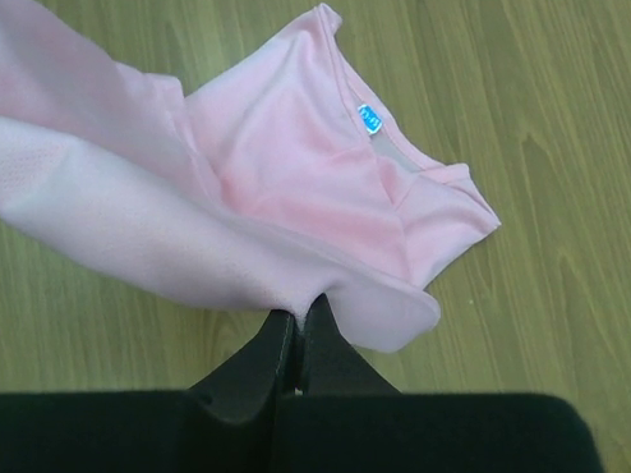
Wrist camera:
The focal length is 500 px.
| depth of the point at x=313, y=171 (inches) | 14.8 |
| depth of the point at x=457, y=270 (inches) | 15.5 |
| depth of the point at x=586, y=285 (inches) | 16.2 |
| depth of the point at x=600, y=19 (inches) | 18.5 |
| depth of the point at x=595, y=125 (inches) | 17.5 |
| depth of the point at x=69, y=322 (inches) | 13.2 |
